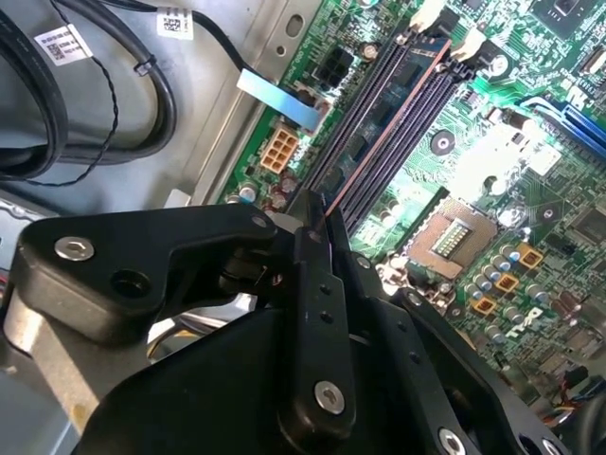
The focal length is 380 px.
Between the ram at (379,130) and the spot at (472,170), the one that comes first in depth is the ram at (379,130).
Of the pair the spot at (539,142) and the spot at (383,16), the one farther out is the spot at (539,142).
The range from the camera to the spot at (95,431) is 5.1 cm.
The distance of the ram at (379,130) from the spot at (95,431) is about 13.1 cm.
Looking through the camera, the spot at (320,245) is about 12.0 cm away.
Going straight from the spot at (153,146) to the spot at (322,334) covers 13.9 cm.
